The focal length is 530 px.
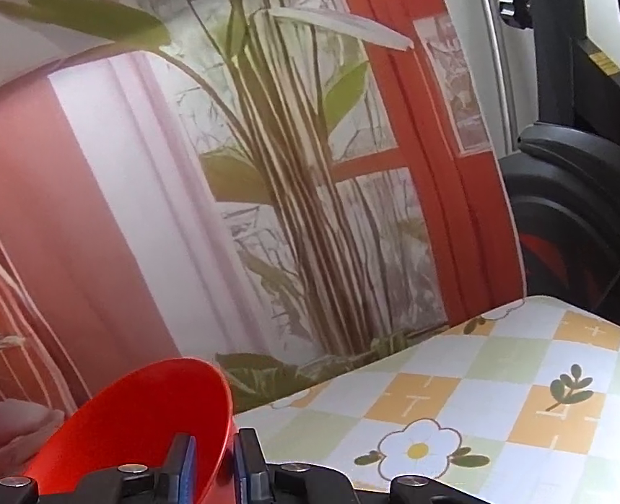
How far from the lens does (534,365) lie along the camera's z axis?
37.1 centimetres

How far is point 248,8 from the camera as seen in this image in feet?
1.521

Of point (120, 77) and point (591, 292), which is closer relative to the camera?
point (120, 77)

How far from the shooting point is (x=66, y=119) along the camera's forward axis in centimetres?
43.8

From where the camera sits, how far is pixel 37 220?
45.5cm

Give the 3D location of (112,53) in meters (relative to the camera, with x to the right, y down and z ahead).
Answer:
(-0.168, -0.182, 0.437)

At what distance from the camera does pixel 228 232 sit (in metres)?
0.522

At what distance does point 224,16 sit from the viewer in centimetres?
46.2

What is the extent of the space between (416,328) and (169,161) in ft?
1.050

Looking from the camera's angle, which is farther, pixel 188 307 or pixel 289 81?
pixel 188 307

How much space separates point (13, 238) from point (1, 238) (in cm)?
1.2

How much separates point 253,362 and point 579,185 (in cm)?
43.2

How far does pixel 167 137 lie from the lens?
47.9 centimetres

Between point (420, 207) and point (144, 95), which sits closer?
point (144, 95)

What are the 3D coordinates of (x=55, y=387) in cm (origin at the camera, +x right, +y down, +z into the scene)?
(-26.9, 14.2, 51.8)

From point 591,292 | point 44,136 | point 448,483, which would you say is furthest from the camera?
point 591,292

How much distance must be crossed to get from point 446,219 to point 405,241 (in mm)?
51

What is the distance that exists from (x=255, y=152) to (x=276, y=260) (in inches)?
4.30

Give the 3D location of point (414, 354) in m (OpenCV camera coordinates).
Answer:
(0.089, 0.083, 0.439)

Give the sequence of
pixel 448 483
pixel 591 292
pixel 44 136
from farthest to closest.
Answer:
pixel 591 292, pixel 44 136, pixel 448 483

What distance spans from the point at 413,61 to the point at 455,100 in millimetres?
60

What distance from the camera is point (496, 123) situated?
3.048 feet

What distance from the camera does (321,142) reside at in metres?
0.518
